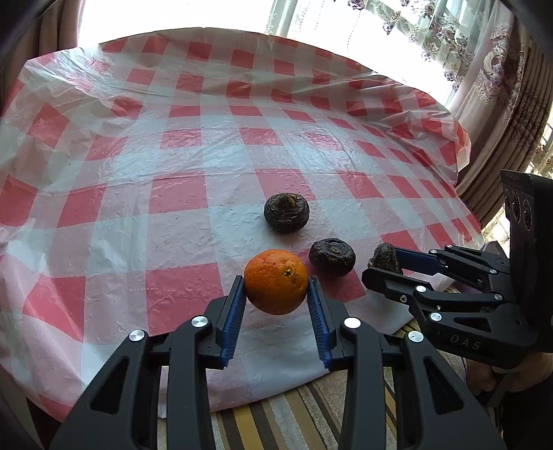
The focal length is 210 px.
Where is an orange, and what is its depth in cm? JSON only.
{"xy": [275, 275], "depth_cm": 10.7}
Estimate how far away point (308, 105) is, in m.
0.469
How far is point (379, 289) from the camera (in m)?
0.141
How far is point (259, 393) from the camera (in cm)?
10.1
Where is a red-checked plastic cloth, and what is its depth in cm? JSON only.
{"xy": [144, 152], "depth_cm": 21.6}
